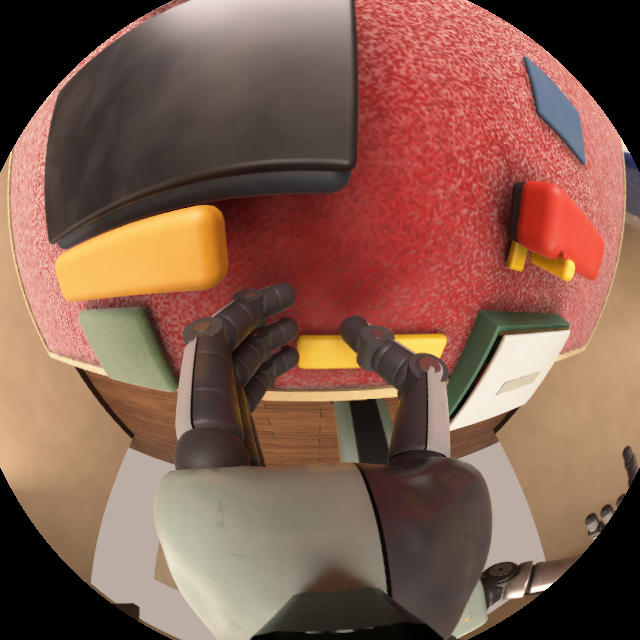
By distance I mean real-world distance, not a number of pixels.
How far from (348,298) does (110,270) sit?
147 millimetres

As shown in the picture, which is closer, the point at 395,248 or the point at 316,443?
the point at 395,248

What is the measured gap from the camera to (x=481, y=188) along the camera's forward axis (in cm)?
10.5

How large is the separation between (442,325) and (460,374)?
67 millimetres

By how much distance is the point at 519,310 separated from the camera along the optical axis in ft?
0.530

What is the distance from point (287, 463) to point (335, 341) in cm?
250.5

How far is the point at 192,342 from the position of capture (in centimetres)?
6.5

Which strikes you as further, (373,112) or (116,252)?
(373,112)

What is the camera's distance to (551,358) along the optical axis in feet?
0.510

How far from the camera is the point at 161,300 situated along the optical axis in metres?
0.142

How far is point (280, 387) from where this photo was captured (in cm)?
19.9

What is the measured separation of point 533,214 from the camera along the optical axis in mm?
76

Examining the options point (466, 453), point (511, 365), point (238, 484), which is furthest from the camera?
point (466, 453)

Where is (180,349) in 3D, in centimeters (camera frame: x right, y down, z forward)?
(-13.1, 2.8, 16.8)

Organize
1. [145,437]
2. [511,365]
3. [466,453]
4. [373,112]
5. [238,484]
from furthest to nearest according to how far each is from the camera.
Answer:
[466,453] → [145,437] → [511,365] → [373,112] → [238,484]

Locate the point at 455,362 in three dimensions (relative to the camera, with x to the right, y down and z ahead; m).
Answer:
(0.144, 0.045, 0.191)

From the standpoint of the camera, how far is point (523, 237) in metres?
0.091

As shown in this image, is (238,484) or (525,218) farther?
(525,218)

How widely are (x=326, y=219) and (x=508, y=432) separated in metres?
3.632

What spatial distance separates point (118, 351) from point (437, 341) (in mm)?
307

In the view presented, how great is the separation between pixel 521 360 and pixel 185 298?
318mm

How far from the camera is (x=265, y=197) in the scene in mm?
112

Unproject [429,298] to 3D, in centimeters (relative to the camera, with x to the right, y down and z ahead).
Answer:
(8.6, -1.7, 15.2)
